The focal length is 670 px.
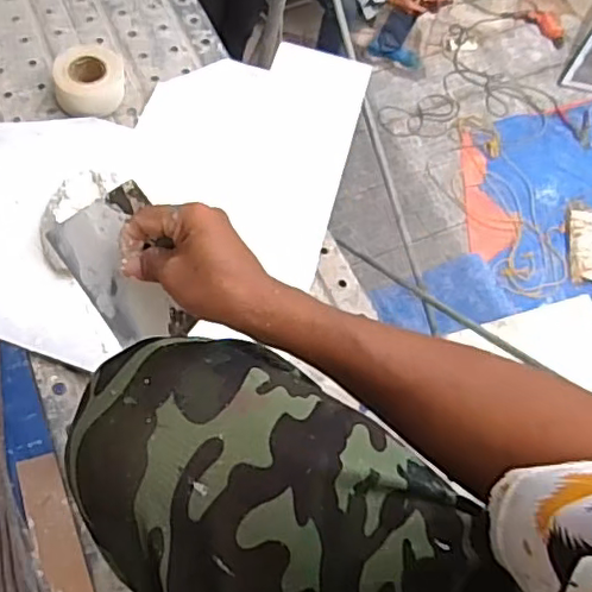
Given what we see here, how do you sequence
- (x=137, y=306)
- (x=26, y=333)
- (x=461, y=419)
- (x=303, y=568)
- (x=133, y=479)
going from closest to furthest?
(x=133, y=479) → (x=303, y=568) → (x=461, y=419) → (x=137, y=306) → (x=26, y=333)

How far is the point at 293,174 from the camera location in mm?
973

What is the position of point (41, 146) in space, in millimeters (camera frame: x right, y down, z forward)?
(-369, -218, 910)

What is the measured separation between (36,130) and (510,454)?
0.79 m

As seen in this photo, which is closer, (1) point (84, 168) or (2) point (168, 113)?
(1) point (84, 168)

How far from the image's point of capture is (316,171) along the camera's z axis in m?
0.98

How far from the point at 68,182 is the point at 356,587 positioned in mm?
663

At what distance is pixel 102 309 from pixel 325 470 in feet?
0.94

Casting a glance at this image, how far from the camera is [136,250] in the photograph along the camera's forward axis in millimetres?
517

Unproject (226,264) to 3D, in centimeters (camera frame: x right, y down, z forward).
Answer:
(-5.1, -2.3, 47.1)

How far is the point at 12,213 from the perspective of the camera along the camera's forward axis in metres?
0.84

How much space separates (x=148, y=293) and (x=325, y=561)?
10.83 inches

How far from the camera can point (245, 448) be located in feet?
1.05

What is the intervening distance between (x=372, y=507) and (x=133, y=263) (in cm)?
26.3

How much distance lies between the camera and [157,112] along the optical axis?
0.99m

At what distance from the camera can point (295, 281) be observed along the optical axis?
0.90 m

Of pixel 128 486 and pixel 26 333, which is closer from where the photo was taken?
pixel 128 486

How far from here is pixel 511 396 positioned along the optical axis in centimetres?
42.3

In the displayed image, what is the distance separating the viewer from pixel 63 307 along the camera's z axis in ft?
2.61

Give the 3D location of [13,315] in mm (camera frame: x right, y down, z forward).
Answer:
(-350, 25, 778)

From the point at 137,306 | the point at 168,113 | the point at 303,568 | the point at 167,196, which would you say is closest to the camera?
the point at 303,568

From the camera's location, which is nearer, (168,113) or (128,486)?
(128,486)

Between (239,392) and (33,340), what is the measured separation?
1.701 feet
